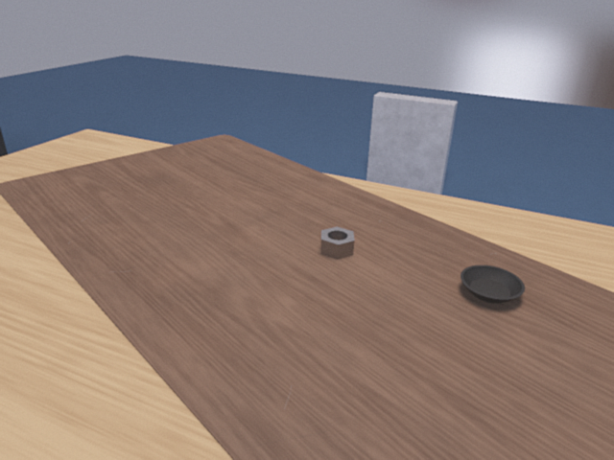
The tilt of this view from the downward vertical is 62°.
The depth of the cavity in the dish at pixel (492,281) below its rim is 0.4 in.
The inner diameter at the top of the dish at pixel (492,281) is 1.9 in.
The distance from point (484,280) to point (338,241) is 5.5 in.
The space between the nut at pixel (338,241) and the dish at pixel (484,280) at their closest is 4.1 in.
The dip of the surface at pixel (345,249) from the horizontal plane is 90°.
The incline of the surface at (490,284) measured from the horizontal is 2°.
